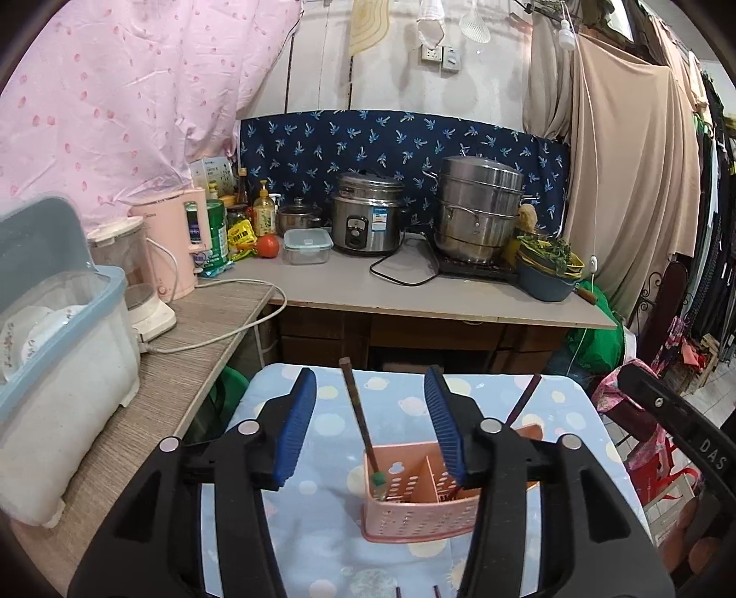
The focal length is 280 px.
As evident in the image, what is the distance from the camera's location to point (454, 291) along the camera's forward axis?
77.0 centimetres

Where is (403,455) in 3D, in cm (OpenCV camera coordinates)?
(3.3, 15.0, 23.9)

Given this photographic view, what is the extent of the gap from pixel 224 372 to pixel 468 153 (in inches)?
45.87

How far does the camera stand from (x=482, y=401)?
1.493 ft

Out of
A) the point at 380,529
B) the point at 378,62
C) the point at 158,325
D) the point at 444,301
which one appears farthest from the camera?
the point at 378,62

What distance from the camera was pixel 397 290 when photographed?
74.8 cm

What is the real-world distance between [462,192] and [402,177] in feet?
1.26

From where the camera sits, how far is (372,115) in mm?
944

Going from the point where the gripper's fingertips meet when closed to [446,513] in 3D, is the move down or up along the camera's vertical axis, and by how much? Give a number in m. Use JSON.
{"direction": "down", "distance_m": 0.160}

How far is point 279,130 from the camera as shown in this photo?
98.7 centimetres

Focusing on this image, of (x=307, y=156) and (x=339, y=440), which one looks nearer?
(x=339, y=440)

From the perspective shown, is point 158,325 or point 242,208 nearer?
point 158,325

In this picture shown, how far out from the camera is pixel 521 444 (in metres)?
0.07

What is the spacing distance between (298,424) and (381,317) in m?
0.70

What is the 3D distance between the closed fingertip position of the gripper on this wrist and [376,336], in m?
0.70

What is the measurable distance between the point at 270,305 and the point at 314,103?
92.8 centimetres

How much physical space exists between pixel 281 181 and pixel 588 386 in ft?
5.16

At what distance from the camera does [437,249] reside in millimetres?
929

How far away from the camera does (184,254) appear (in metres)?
0.56

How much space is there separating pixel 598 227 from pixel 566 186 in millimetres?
237

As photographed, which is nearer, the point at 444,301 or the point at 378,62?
the point at 444,301

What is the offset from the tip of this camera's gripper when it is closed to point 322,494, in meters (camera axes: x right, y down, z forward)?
(-0.060, 0.220, 0.168)

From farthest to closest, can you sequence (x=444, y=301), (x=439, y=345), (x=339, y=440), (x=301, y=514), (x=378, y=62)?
(x=378, y=62) → (x=439, y=345) → (x=444, y=301) → (x=339, y=440) → (x=301, y=514)

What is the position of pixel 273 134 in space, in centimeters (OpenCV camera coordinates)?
(-40.0, -68.7, 99.6)

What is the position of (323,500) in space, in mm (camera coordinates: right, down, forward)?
(-59, 259, 292)

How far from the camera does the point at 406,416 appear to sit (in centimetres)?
43.1

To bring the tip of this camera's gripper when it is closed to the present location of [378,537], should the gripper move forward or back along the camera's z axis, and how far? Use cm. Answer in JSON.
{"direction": "forward", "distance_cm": 11.0}
